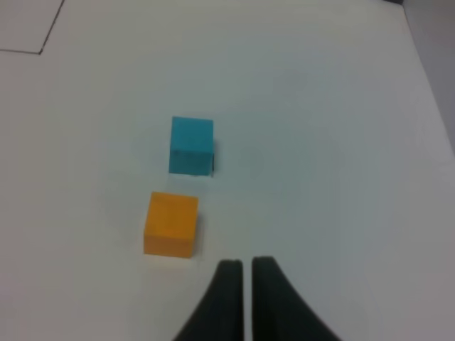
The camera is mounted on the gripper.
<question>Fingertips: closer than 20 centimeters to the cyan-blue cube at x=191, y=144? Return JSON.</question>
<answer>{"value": false}</answer>
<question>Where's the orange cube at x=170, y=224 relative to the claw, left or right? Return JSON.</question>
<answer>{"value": "left"}</answer>
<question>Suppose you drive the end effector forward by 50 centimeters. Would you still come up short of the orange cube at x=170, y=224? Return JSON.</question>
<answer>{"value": false}</answer>
